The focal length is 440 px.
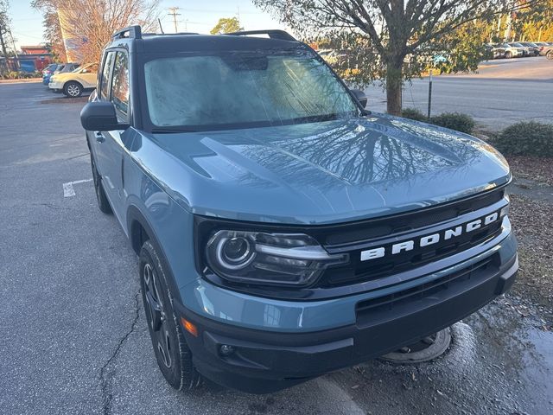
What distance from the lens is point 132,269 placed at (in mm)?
3943

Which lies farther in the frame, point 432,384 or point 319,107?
point 319,107

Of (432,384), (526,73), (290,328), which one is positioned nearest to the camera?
(290,328)

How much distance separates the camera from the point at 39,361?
109 inches

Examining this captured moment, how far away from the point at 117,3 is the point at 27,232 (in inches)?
774

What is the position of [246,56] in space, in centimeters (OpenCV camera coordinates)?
(-23, -116, 335)

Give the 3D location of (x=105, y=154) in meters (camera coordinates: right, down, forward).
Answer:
(-1.50, -0.47, 3.83)

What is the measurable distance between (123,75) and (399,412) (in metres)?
2.93

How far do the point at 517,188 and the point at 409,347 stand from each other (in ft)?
12.2

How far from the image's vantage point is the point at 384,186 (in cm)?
191

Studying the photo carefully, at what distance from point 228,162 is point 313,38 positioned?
5888 mm

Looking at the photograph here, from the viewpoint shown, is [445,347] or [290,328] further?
[445,347]

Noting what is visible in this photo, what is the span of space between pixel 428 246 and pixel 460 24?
5.80 m

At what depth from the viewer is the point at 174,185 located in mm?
2074

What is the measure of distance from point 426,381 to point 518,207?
3.21m

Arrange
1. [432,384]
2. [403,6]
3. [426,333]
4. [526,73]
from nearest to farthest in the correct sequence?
[426,333] → [432,384] → [403,6] → [526,73]

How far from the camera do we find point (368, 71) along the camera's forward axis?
23.4 ft

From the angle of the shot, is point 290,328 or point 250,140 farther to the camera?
point 250,140

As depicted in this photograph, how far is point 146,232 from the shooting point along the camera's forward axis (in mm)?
2434

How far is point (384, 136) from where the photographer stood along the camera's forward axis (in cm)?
266

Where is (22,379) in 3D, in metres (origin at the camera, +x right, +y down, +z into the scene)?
(-1.53, 1.03, 2.62)

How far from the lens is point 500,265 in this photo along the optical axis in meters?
2.30

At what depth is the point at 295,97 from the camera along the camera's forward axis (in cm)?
325
